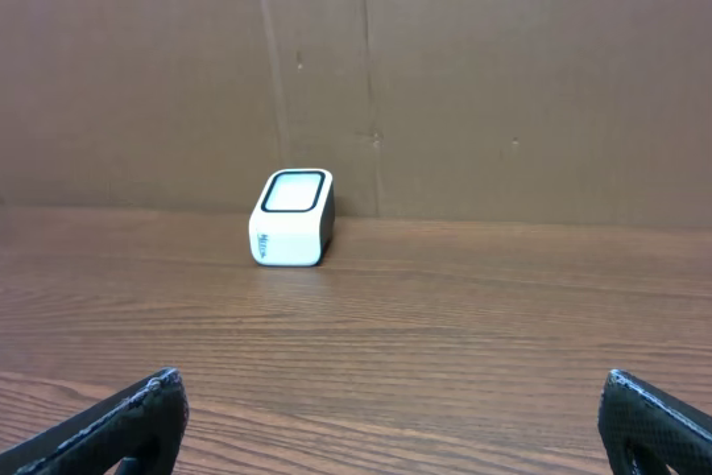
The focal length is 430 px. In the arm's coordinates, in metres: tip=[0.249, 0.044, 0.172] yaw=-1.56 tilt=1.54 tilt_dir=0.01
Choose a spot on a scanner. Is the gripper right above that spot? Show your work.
Scanner: at (293, 217)
Where the gripper would land: below the picture
Gap right in the picture ≈ -0.128 m
Gap up in the picture ≈ 0.402 m
Picture right, in the arm's axes = (cos(yaw), sin(yaw)) = (cos(-1.56), sin(-1.56)) = (0.011, -1.000)
Picture up, in the arm's axes = (-sin(yaw), cos(yaw)) = (1.000, 0.011)
Move = gap right × picture right + gap up × picture up = -0.128 × (0.011, -1.000) + 0.402 × (1.000, 0.011) = (0.401, 0.132) m
New position = tip + move = (0.249, 0.044) + (0.401, 0.132) = (0.650, 0.176) m
Distance to move = √(0.401² + 0.132²) = 0.422 m
Lined up (within 0.02 m)? 0.422 ≥ 0.02, so no
